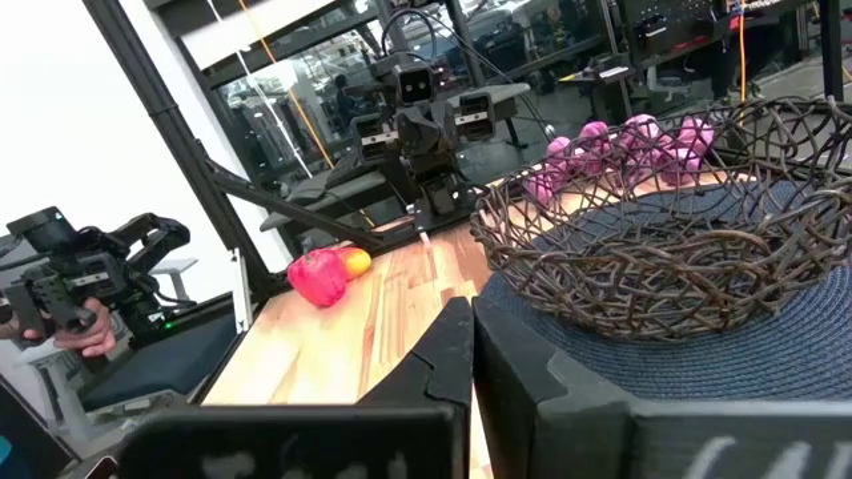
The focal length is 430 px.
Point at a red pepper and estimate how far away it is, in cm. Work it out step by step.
Pixel: (317, 270)
Edges: (301, 257), (340, 296)
Apparent size = √((340 - 301)² + (296 - 257)²) = 55 px
Real size ≈ 8.4 cm
Depth = focal length · real size / apparent size = 430 · 8.4 / 55 = 65.7 cm
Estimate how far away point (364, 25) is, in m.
3.494
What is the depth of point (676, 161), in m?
0.546
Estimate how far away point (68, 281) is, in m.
0.709
